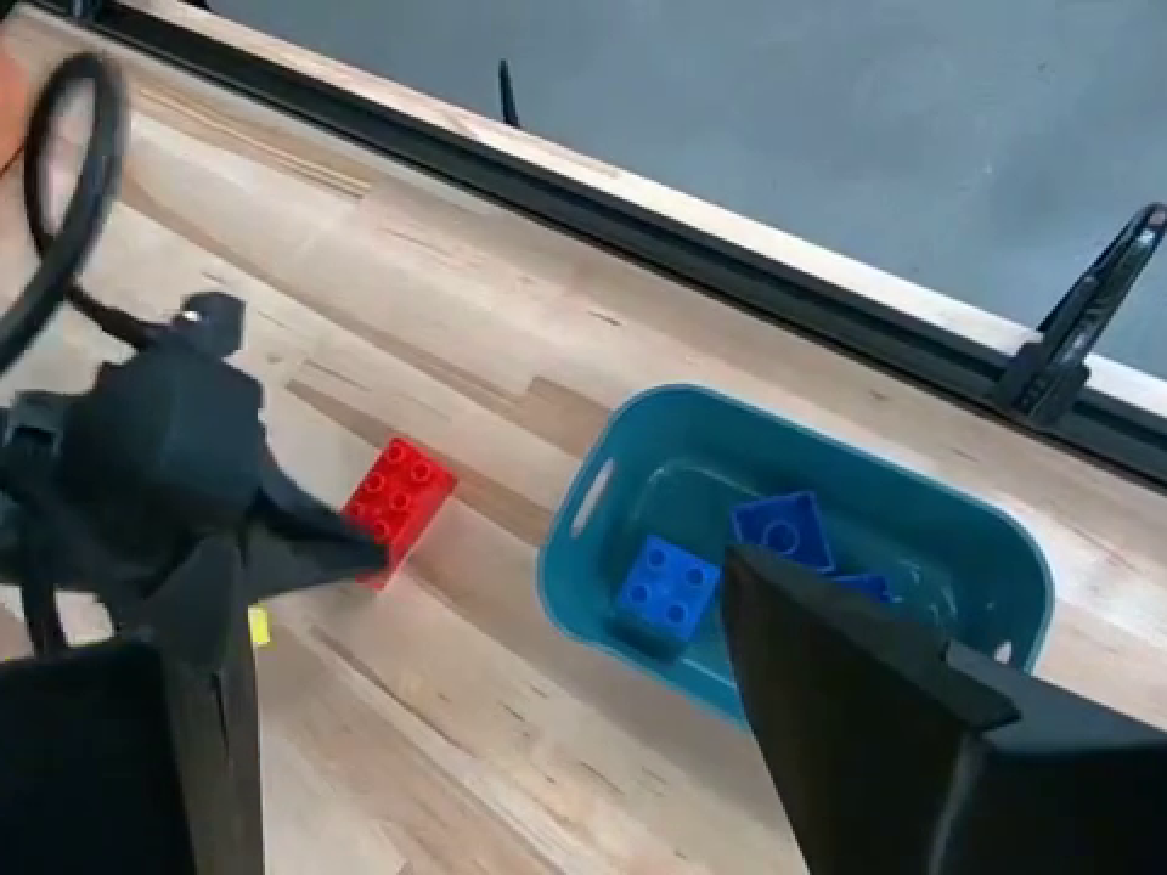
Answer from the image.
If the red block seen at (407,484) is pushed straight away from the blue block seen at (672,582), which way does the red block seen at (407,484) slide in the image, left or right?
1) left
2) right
1
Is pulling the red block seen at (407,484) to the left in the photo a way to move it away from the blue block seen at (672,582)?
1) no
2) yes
2
